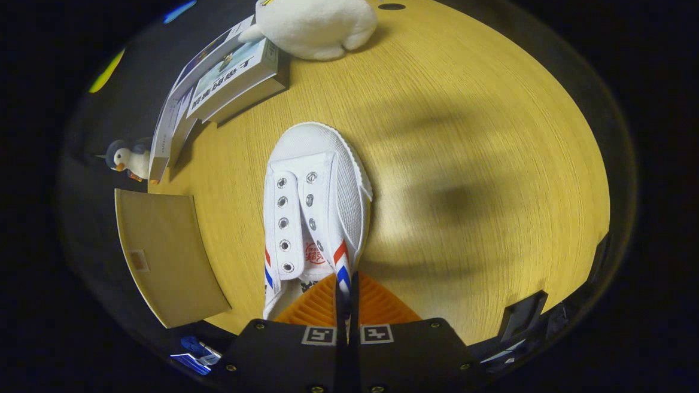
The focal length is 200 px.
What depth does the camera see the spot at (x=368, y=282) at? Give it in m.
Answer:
Approximately 0.123 m.
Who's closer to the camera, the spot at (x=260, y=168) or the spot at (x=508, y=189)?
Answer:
The spot at (x=508, y=189).
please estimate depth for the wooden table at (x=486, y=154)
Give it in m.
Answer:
Approximately 0.147 m.
